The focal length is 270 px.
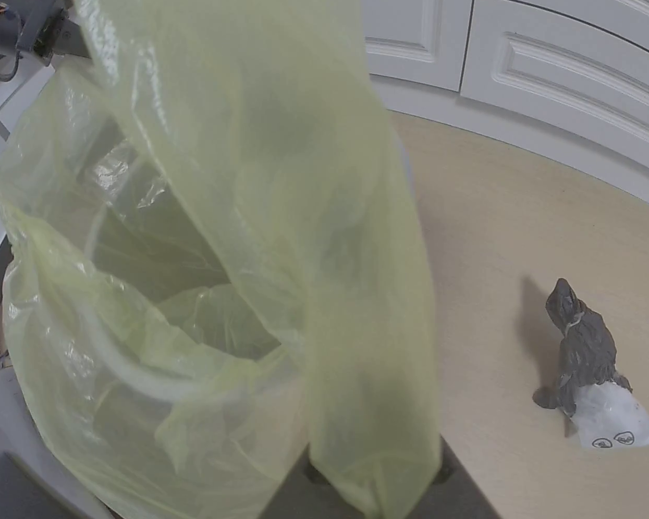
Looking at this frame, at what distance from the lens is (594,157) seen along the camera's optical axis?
1.029 ft

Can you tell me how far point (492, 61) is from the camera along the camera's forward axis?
305 millimetres

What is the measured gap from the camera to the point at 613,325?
0.798 ft

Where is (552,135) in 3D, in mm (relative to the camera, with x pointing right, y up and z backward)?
(402, 222, -341)

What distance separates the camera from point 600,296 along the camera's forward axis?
0.267 metres

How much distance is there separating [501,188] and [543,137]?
143 millimetres

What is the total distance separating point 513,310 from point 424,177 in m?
0.260

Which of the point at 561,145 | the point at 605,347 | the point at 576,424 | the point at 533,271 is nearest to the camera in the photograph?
the point at 605,347

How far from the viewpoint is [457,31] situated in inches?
11.68

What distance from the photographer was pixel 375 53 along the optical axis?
415mm

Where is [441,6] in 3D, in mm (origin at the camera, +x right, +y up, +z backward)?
(161, 384, -278)

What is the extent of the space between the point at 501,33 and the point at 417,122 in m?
0.248

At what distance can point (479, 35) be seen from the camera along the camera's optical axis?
0.283 metres

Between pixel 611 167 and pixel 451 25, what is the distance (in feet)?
1.272

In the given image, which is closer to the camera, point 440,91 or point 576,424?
point 576,424

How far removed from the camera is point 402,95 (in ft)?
1.553

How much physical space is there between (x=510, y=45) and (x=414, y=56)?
0.555 feet

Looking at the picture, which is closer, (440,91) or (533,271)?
(533,271)

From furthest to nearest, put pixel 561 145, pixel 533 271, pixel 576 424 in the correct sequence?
1. pixel 561 145
2. pixel 533 271
3. pixel 576 424

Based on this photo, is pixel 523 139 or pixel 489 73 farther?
pixel 523 139

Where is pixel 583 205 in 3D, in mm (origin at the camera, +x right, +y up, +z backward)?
(451, 91, -331)

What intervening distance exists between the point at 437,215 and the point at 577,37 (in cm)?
34.7

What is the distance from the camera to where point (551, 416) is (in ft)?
0.753
